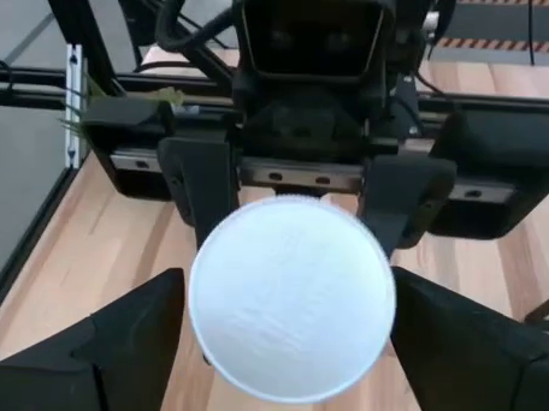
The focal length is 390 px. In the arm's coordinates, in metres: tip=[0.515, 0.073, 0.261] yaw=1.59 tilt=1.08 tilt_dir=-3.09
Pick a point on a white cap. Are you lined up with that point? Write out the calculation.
White cap: at (293, 286)
Going straight down, the gripper lands at: (286, 284)
Gap right in the image ≈ 0.000 m
Gap up in the image ≈ -0.014 m
Image right, in the arm's axes = (cos(yaw), sin(yaw)) = (cos(1.59), sin(1.59)) = (-0.019, 1.000)
Image up, in the arm's axes = (-sin(yaw), cos(yaw)) = (-1.000, -0.019)
Move = gap right · image right + gap up · image up = 0.000 · (-0.019, 1.000) + (-0.014) · (-1.000, -0.019) = (0.014, 0.000) m
Target = tip + move = (0.515, 0.073) + (0.014, 0.000) = (0.529, 0.073) m
Length of the move = √(0.014² + 0.000²) = 0.014 m
Lined up (within 0.02 m)? 0.014 < 0.02, so yes
